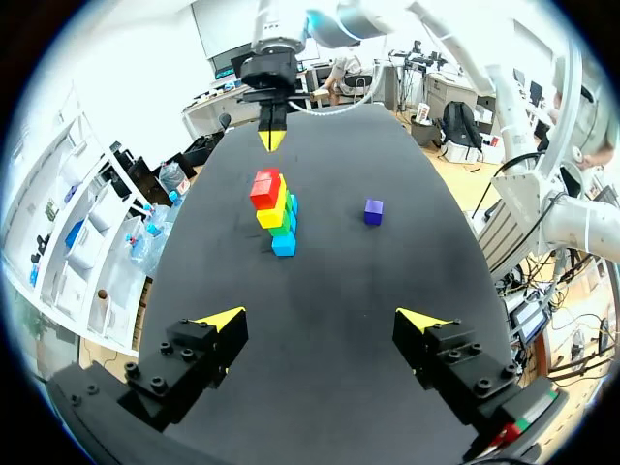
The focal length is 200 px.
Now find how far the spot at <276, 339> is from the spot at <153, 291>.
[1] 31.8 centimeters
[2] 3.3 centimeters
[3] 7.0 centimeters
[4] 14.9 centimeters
1
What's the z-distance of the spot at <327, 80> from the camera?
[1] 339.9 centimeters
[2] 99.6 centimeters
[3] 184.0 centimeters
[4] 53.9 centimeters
3
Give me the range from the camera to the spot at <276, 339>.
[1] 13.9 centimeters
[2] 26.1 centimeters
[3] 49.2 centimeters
2
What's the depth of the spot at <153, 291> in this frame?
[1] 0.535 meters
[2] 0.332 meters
2
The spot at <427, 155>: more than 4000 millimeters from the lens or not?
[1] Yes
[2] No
2
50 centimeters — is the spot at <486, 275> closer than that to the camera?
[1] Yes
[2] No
1
